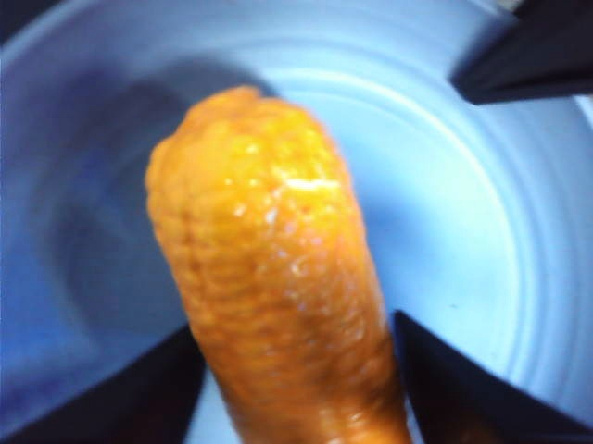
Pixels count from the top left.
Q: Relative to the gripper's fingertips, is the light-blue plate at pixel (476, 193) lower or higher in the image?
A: Higher
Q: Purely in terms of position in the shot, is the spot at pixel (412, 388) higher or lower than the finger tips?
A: Lower
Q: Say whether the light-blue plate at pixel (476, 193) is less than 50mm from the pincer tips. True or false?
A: False
